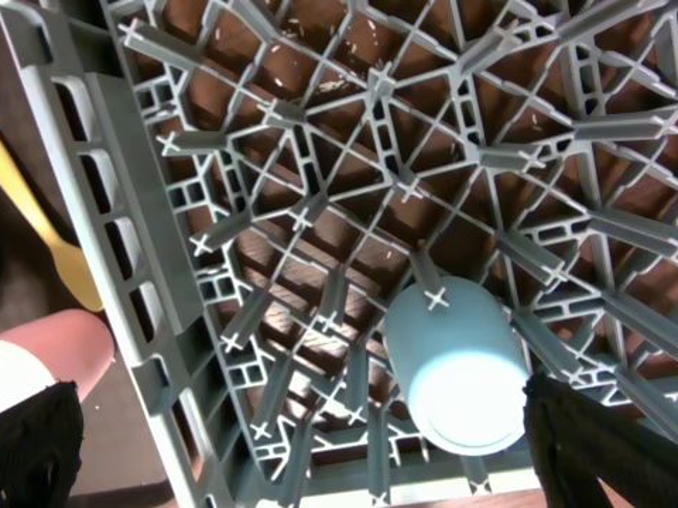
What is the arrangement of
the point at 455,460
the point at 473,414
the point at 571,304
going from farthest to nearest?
the point at 455,460 > the point at 571,304 > the point at 473,414

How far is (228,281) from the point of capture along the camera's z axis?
0.32 metres

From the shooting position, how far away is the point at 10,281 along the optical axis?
334 millimetres

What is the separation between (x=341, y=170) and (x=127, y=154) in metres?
0.13

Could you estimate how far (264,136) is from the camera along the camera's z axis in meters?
0.29

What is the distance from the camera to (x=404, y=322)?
0.853ft

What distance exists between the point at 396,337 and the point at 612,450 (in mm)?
187

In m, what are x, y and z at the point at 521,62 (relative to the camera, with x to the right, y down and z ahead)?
(0.104, -0.110, 0.272)

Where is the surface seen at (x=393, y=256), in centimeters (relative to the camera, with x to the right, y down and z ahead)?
(3.5, 0.1, 31.1)

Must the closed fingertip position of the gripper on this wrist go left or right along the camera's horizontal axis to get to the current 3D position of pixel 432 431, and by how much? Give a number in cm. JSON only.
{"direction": "right", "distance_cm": 5.3}

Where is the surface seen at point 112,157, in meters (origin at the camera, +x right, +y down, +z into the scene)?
(-0.129, -0.055, 0.249)

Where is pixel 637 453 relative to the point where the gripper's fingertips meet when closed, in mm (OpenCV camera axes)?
(53, -5, -24)

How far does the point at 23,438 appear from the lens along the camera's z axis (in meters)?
0.07

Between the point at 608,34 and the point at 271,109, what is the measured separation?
7.52 inches

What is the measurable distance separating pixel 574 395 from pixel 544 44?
0.24 metres

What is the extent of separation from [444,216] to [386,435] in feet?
0.48

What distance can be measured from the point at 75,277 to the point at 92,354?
0.197 ft

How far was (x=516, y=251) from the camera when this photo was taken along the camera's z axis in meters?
0.27

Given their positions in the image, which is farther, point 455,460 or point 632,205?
point 455,460

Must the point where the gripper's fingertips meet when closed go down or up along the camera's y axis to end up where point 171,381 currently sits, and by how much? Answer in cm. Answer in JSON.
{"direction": "down", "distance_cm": 4.0}

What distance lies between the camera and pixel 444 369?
0.704ft

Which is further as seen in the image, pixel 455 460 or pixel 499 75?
pixel 455 460

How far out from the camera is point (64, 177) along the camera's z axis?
213 millimetres

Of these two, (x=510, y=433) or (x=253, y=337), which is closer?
(x=510, y=433)

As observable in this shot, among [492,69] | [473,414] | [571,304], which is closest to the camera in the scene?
[473,414]

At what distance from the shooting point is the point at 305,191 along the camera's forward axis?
29.2cm

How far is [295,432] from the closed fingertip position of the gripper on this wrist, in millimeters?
245
